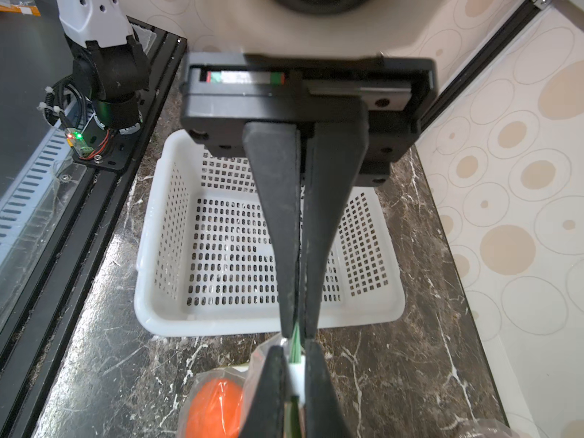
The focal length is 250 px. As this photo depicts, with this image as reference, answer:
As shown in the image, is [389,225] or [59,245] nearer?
[59,245]

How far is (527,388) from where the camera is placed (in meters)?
0.47

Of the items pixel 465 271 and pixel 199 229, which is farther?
pixel 465 271

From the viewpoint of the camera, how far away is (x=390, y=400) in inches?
15.41

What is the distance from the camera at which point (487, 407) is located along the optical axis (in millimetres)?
449

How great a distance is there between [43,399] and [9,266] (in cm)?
15.1

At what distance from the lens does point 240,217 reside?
0.44 meters

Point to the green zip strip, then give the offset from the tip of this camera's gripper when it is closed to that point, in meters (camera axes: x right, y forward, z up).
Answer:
(296, 343), offset (0.000, -0.001, 0.006)

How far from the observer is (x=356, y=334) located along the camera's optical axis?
0.42 m

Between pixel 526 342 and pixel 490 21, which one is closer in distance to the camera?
pixel 526 342

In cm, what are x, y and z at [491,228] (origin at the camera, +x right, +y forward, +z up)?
(47.2, 57.2, -2.1)

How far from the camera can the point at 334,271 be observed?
18.16 inches

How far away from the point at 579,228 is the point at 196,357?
0.67 meters

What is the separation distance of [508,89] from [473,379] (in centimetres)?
61.3

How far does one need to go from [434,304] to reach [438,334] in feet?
0.18

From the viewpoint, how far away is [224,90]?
9.2 cm

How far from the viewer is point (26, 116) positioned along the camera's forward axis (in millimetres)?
387

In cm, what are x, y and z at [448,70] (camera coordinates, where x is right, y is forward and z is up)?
(44.0, 68.2, 38.8)
